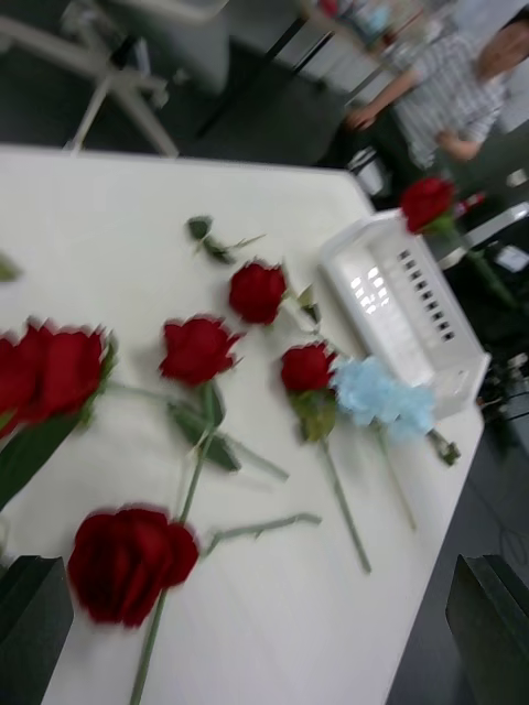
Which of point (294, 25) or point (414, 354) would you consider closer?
point (414, 354)

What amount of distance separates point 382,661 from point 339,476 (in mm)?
221

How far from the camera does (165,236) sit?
536 mm

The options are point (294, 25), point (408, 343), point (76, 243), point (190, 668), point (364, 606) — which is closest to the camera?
point (190, 668)

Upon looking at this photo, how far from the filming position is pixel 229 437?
48.3 cm

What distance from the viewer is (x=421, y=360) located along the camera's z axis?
0.93 metres

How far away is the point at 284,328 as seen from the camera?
63.6cm

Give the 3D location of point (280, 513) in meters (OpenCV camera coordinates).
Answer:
(0.021, 0.185, 0.493)

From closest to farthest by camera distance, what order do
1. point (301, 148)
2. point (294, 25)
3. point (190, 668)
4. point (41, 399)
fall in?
point (41, 399) → point (190, 668) → point (294, 25) → point (301, 148)

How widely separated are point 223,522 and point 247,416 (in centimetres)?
12.6

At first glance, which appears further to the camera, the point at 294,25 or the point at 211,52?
the point at 294,25

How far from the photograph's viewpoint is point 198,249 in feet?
1.87

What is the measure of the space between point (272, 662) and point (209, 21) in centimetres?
176.6

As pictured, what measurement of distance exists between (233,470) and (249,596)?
0.12 meters

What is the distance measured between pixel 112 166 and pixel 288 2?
9.384 ft

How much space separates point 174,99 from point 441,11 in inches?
96.65

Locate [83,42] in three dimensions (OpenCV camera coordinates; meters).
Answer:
(-0.690, -1.202, 1.650)

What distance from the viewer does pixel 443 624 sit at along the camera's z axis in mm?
1943

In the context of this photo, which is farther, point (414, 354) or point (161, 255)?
point (414, 354)

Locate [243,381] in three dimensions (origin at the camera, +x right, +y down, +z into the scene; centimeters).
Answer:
(-2.3, 3.6, 53.4)

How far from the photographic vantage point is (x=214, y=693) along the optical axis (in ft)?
1.19

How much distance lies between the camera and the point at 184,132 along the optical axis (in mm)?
1947

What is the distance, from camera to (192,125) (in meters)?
2.02
